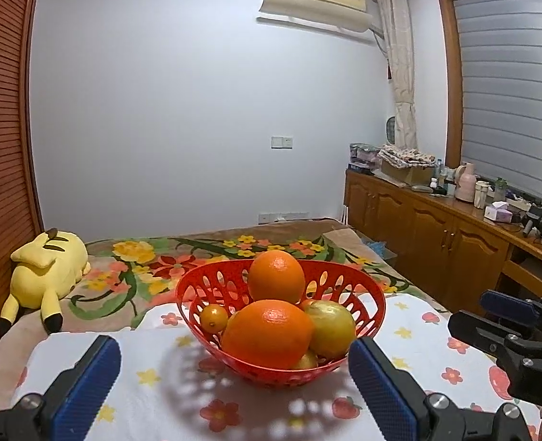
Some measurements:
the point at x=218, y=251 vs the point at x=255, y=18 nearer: the point at x=218, y=251
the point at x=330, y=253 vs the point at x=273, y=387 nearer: the point at x=273, y=387
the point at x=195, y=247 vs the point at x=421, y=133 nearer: the point at x=195, y=247
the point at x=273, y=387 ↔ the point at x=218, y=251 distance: 1.04 meters
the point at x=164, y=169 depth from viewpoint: 2.01 meters
